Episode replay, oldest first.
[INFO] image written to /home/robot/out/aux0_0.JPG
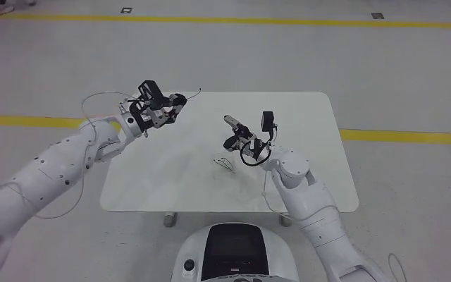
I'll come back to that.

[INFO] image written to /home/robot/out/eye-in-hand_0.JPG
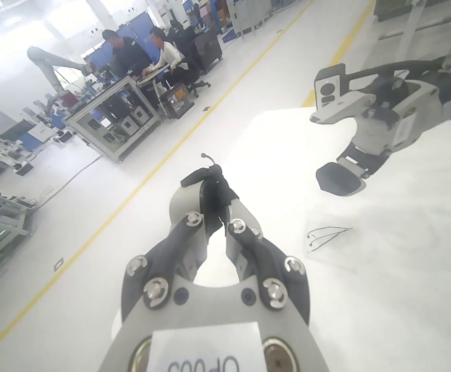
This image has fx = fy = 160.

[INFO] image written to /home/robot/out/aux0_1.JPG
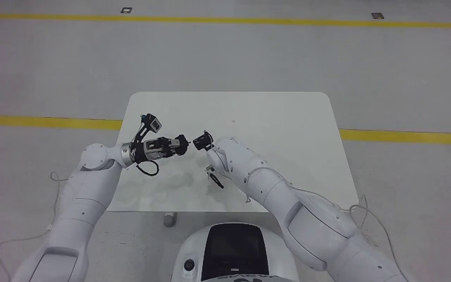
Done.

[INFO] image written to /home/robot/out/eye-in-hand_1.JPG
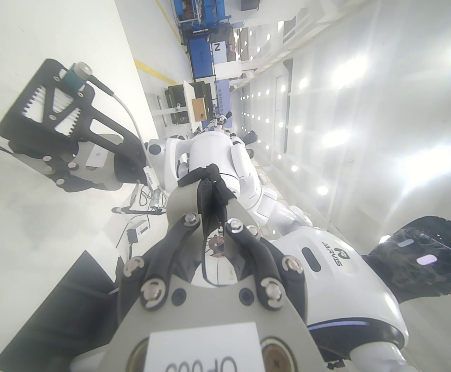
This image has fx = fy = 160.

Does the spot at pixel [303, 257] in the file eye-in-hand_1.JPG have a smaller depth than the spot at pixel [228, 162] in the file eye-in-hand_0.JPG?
Yes
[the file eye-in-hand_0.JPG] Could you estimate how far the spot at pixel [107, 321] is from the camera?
~4ft
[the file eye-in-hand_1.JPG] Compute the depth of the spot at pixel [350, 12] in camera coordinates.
~11ft
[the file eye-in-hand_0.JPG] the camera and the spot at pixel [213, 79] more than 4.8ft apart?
Yes
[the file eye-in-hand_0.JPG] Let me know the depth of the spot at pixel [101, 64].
~10ft
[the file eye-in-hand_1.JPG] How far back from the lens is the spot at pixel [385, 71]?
~10ft
